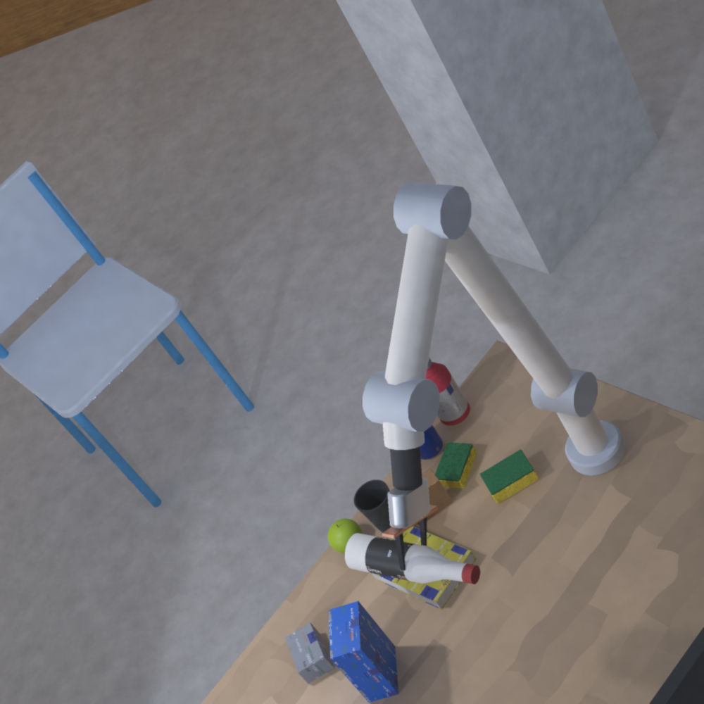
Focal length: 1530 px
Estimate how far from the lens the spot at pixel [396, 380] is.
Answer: 2.37 m
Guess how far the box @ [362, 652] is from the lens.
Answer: 2.64 m
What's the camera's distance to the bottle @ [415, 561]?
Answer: 2.44 m
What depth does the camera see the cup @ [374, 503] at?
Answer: 2.98 m
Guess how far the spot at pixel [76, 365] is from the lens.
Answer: 4.11 m
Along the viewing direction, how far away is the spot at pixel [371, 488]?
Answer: 2.96 m
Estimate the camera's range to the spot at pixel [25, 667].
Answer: 4.13 m
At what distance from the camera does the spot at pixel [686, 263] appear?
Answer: 4.04 m
